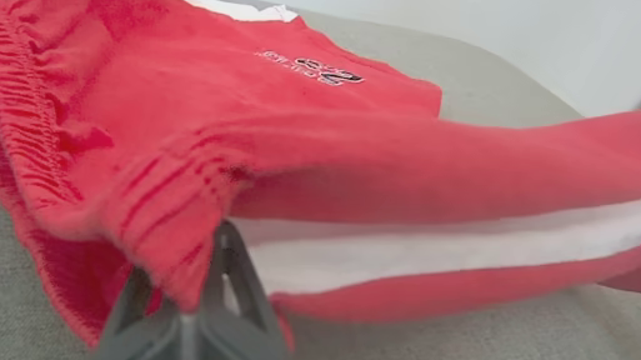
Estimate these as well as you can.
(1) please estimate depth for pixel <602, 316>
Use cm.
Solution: 34.4 cm
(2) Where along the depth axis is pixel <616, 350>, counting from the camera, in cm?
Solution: 32.6 cm
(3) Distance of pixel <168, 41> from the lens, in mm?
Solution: 291 mm
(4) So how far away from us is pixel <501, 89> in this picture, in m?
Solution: 0.611 m
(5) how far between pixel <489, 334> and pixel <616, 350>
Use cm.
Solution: 9.0 cm
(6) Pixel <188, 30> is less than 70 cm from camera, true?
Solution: Yes
